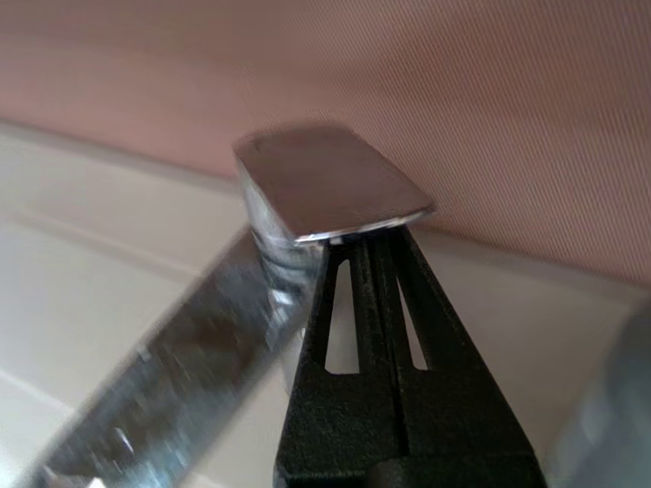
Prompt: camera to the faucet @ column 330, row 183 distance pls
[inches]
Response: 5.1 in

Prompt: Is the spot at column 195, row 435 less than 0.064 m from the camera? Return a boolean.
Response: false

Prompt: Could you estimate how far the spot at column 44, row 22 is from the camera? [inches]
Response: 11.2 in

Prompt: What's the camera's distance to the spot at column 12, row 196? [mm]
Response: 429 mm

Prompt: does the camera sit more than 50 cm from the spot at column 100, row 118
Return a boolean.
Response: false

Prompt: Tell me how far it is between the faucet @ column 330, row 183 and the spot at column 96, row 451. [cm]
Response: 9.9 cm

